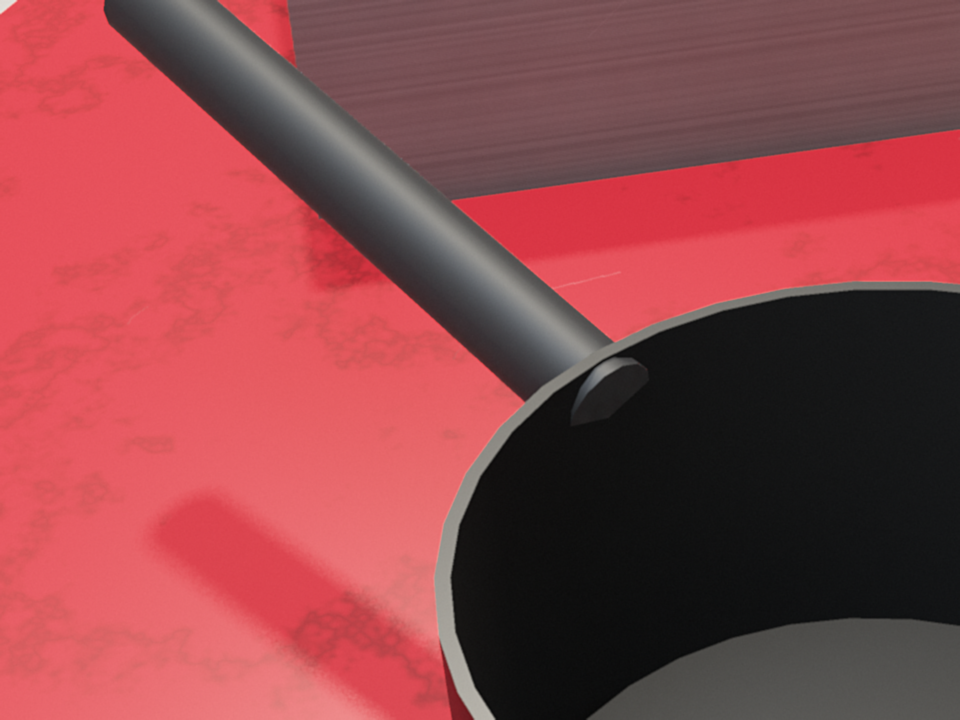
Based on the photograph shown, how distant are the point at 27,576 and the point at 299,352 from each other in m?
0.105

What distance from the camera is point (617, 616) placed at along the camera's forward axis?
512mm

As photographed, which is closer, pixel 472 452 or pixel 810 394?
pixel 810 394

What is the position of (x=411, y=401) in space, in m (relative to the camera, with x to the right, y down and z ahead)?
(-0.018, 0.011, 0.621)

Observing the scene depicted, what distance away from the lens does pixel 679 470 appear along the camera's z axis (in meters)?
0.501

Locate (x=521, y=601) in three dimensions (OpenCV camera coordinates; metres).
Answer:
(0.008, 0.049, 0.478)

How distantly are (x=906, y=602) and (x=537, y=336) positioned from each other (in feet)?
0.384

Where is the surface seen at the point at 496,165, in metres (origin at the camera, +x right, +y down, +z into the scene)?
(0.005, -0.057, 0.691)

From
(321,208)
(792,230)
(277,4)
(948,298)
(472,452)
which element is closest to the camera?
(948,298)

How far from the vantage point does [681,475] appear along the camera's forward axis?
502 mm

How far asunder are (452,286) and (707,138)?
0.726 feet

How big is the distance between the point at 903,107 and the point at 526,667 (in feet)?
0.912

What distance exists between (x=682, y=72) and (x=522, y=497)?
0.245 meters

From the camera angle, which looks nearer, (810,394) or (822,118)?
(810,394)

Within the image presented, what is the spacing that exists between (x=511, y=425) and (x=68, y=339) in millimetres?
232

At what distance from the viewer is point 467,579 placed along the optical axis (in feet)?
1.459

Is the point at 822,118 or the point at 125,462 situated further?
the point at 822,118

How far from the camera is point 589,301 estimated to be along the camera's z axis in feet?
2.135

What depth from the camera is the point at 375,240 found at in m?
0.507

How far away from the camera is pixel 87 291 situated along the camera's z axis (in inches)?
26.50

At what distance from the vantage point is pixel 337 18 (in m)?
0.655

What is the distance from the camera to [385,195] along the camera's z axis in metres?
0.507

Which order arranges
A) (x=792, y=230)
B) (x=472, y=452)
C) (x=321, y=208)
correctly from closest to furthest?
1. (x=321, y=208)
2. (x=472, y=452)
3. (x=792, y=230)
